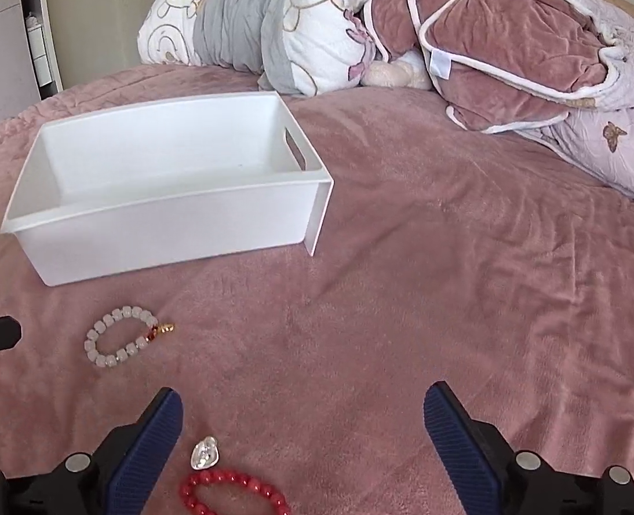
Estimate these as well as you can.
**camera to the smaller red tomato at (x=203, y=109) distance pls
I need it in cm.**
This image doesn't seem to have a smaller red tomato in it.

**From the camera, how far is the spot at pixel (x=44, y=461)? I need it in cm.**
18.0 centimeters

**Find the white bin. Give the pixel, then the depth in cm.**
(x=166, y=219), 28.4 centimeters

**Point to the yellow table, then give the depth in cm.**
There isn't a yellow table in this view.

